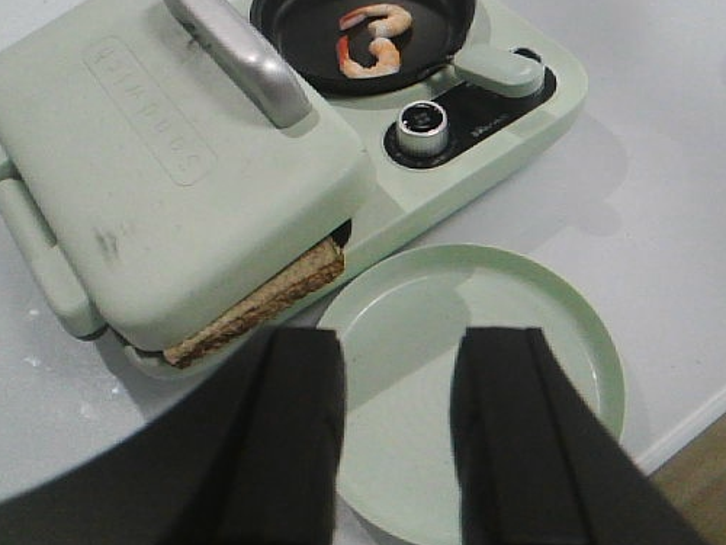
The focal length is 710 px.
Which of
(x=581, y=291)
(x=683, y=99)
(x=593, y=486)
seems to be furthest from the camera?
(x=683, y=99)

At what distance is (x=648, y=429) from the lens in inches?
16.13

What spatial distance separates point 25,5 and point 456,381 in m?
0.70

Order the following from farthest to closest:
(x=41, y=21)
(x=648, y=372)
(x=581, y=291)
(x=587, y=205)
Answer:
(x=41, y=21)
(x=587, y=205)
(x=581, y=291)
(x=648, y=372)

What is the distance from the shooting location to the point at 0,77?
466mm

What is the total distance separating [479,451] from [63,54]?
0.46m

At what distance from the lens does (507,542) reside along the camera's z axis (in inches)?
2.87

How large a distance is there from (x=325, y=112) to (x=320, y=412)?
322mm

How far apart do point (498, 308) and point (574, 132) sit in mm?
168

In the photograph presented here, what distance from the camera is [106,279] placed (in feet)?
1.23

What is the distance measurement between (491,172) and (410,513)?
213 millimetres

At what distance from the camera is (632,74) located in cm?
55.3

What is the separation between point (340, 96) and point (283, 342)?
403mm

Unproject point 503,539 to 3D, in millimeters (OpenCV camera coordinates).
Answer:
(14, 27, 73)

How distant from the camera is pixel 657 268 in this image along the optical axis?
0.46m

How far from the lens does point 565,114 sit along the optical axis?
0.46 metres

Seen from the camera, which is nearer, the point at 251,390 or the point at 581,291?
the point at 251,390

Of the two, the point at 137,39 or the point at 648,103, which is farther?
the point at 648,103

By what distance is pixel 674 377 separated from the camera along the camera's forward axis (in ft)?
1.39

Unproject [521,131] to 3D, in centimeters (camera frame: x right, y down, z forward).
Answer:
(10.4, -9.2, 45.8)

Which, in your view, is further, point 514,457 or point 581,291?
point 581,291

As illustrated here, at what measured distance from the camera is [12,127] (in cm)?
44.5

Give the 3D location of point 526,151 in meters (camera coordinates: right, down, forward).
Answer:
(0.109, -0.080, 0.467)
